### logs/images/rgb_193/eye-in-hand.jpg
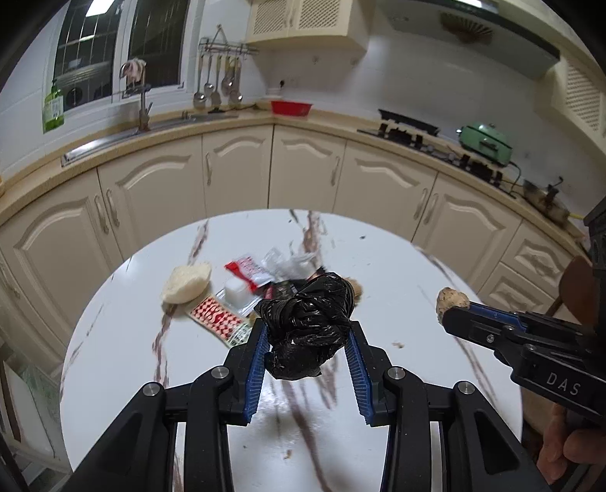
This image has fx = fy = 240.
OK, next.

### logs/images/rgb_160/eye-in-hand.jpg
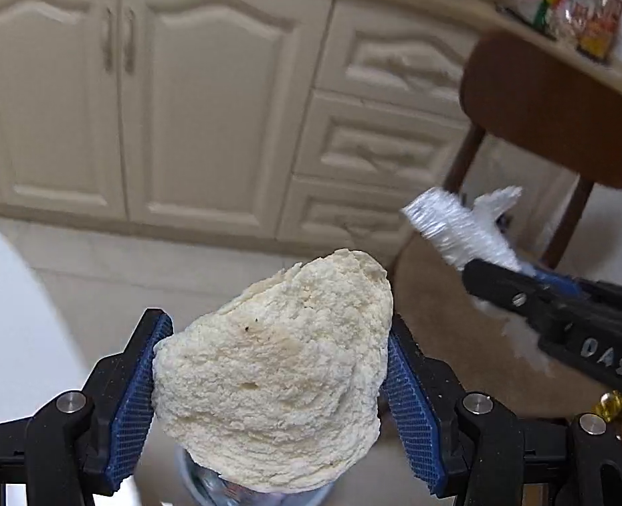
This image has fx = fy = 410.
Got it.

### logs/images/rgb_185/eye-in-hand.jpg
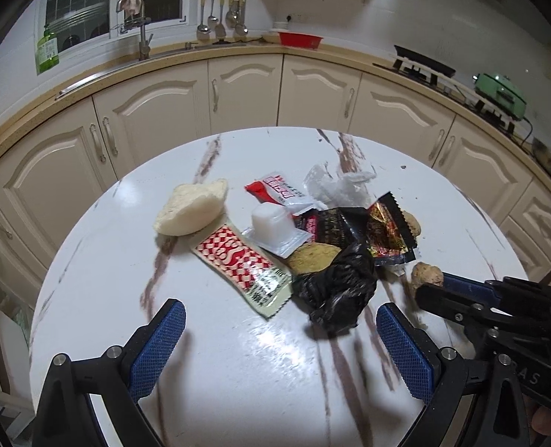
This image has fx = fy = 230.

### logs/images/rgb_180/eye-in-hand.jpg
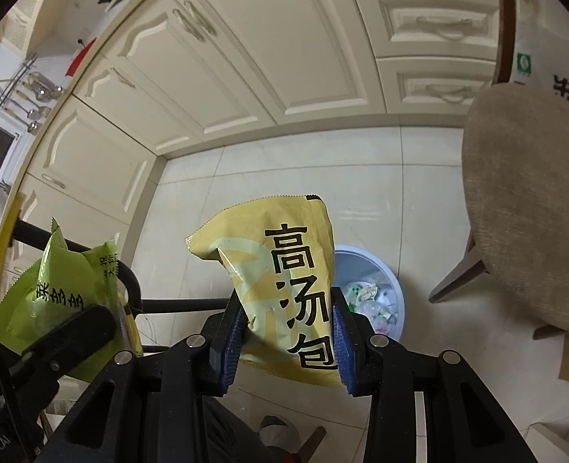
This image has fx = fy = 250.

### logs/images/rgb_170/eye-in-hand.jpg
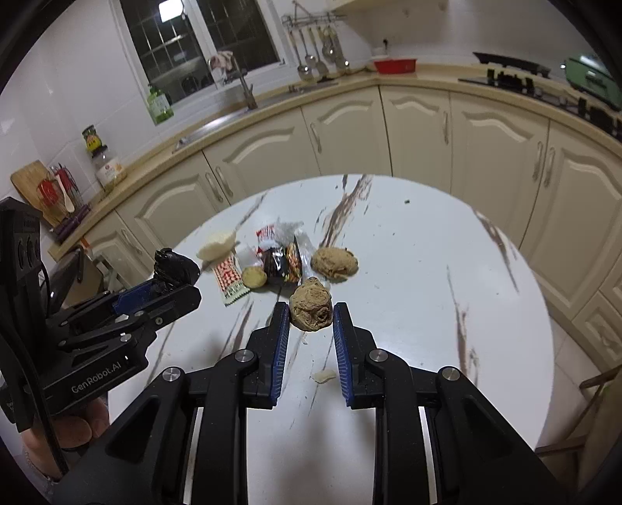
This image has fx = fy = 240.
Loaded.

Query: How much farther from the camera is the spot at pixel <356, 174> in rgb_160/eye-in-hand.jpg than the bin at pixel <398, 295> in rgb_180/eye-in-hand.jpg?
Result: 28.0 inches
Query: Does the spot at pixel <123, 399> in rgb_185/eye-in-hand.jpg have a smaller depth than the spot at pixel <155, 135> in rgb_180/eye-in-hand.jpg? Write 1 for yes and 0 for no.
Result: 1
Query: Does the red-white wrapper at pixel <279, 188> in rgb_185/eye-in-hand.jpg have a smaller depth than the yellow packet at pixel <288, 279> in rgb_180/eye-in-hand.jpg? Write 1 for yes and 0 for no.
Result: 0
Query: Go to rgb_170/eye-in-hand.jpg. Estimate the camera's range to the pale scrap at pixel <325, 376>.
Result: ~7.2 inches
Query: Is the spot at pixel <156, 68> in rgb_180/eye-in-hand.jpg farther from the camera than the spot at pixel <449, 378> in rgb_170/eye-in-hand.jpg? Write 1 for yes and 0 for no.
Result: 1
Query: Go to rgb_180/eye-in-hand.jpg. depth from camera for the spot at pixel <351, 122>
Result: ~31.6 inches
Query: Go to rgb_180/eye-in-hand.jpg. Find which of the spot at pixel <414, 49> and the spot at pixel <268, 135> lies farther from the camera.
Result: The spot at pixel <268, 135>
